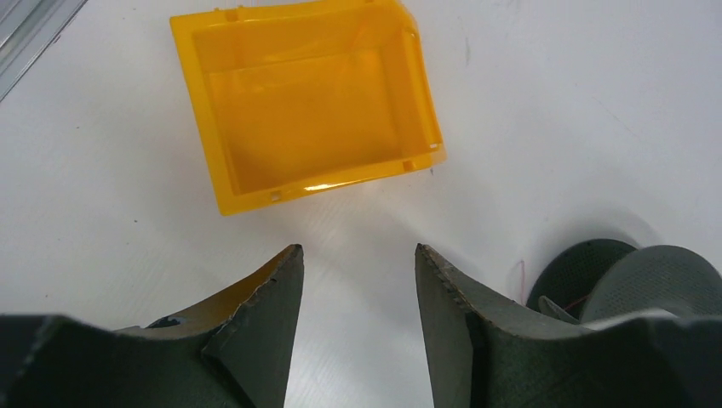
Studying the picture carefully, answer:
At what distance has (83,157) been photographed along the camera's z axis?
0.887ft

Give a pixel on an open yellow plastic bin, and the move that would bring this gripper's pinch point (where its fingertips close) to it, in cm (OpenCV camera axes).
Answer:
[306, 102], offset (-4.6, -11.3, 16.0)

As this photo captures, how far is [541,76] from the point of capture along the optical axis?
0.368 m

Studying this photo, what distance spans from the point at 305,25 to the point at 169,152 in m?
0.143

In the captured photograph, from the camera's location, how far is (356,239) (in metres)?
0.321

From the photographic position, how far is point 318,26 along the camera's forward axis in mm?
250

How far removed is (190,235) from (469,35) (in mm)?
311

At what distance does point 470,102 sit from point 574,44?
0.475ft

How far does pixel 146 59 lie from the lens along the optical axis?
27.9cm

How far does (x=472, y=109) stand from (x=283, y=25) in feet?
0.638

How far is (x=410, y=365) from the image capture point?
33.4cm

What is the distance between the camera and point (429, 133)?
29.2 cm

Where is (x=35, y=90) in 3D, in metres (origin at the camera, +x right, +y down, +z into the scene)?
(-0.238, -0.091, 0.263)

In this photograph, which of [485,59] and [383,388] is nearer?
[383,388]

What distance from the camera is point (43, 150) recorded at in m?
0.264

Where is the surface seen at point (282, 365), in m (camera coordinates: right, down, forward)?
(-0.024, 0.045, 0.108)

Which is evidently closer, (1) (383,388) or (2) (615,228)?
(1) (383,388)

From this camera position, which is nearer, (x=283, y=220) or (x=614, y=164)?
(x=283, y=220)
